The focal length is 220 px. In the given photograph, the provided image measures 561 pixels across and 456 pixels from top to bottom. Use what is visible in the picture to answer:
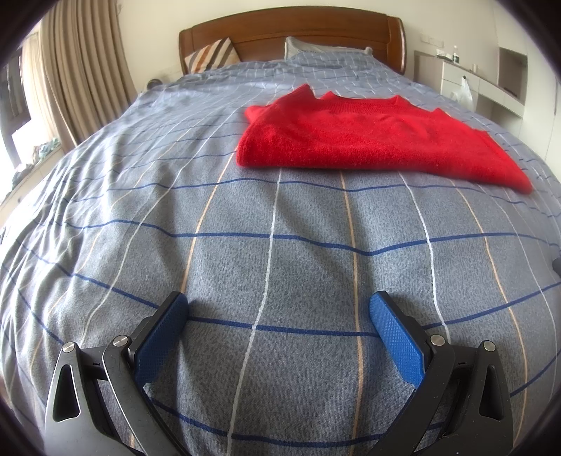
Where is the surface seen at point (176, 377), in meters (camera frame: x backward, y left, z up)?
(-0.071, 0.044, -0.063)

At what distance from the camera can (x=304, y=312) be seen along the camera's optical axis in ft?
0.29

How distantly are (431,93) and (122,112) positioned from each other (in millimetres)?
2373

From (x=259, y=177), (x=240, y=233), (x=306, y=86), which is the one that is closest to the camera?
(x=240, y=233)

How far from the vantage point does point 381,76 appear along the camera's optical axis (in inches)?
29.57

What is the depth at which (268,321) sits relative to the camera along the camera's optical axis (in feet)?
0.29

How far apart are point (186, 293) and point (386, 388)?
10.2cm

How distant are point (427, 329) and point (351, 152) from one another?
0.429 ft

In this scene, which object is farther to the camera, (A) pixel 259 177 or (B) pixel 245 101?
(B) pixel 245 101

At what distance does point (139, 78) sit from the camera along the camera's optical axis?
1.41 meters

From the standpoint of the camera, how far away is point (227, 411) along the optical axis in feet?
0.20

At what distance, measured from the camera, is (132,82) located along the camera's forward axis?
142.5 cm

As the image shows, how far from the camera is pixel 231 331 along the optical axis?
86mm

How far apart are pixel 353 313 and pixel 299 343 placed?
28 millimetres

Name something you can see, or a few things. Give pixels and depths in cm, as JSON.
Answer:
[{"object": "grey-blue checked bedspread", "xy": [281, 246], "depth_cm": 11.1}, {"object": "red knit sweater", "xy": [372, 140], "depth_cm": 16.6}]

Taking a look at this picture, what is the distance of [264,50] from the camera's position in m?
1.17

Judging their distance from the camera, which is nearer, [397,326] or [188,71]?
[397,326]

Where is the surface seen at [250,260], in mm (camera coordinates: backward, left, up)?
(-105, 13, -14)
